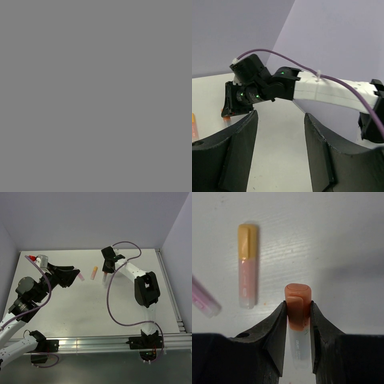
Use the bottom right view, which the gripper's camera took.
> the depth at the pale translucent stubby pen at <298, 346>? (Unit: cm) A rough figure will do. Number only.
17
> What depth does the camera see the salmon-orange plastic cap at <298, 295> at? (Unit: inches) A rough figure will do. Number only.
5
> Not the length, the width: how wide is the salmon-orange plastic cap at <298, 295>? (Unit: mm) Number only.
20
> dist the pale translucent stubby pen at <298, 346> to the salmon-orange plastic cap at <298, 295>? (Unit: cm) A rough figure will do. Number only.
7
